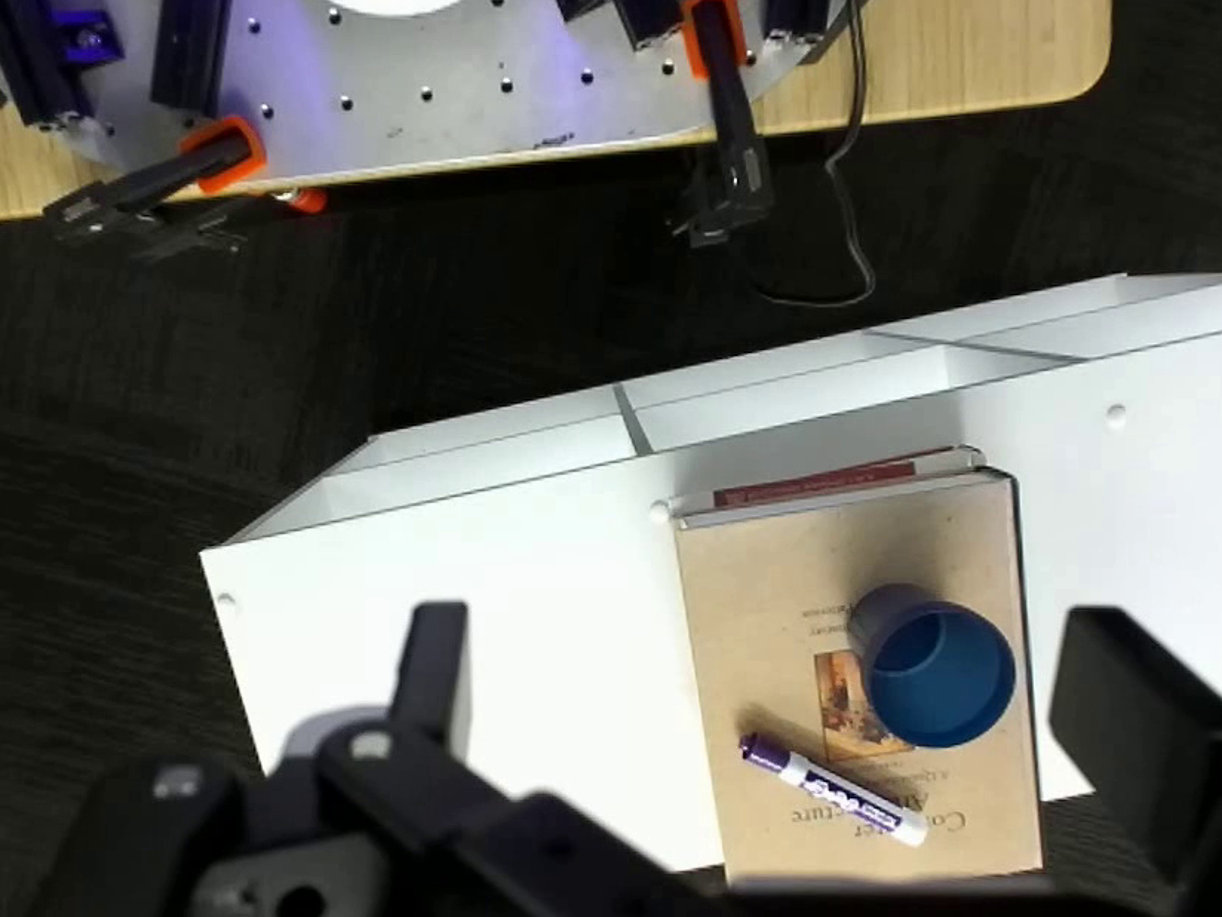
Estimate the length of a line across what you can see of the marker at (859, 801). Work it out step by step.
Physical span ≈ 12.2 cm
Edge pixels: (741, 741), (924, 835)
Span in the image = √((924 - 741)² + (835 - 741)²) = 206 px
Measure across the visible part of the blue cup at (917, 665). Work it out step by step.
Physical span ≈ 7.7 cm
Edge pixels: (864, 682), (1004, 639)
Span in the image = √((1004 - 864)² + (682 - 639)²) = 146 px
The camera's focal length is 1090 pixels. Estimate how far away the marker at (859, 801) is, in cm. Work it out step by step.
Depth = focal length × physical span / span in the image = 1090 × 12.2 / 206 = 64.6 cm
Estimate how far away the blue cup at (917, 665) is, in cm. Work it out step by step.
Depth = focal length × physical span / span in the image = 1090 × 7.7 / 146 = 57.5 cm
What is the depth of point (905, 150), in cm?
125.4
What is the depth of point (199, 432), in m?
1.334
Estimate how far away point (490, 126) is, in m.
0.544
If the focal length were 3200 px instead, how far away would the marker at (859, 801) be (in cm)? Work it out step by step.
Depth = focal length × physical span / span in the image = 3200 × 12.2 / 206 = 189.5 cm
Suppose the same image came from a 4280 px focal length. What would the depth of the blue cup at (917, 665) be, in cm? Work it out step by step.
Depth = focal length × physical span / span in the image = 4280 × 7.7 / 146 = 225.7 cm
